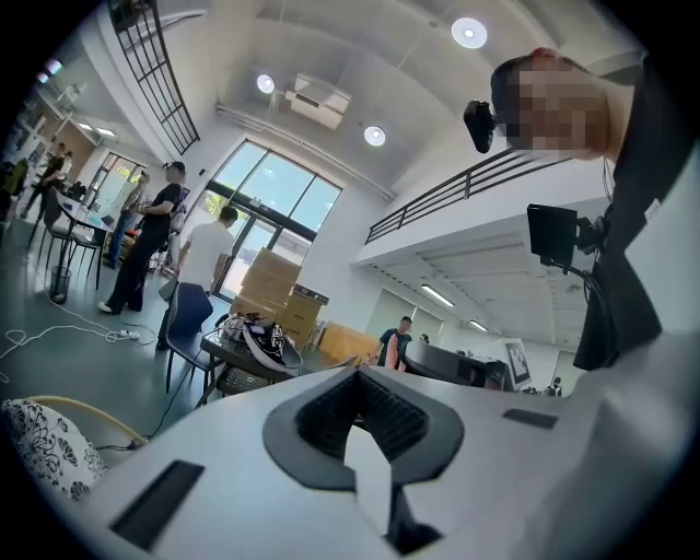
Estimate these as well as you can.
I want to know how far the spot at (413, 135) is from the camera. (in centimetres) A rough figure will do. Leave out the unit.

306

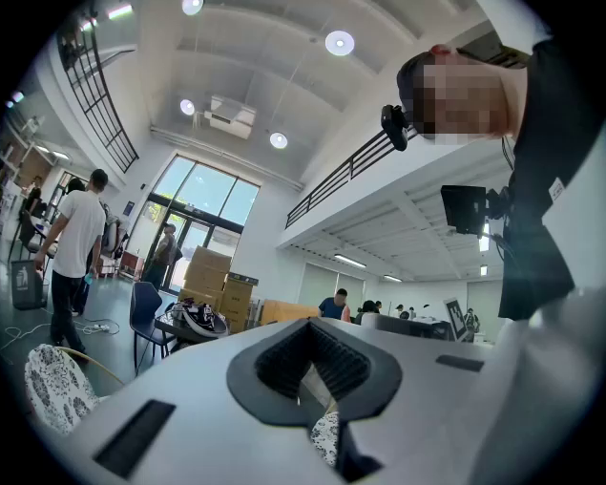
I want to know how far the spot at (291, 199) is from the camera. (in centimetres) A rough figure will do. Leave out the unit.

520

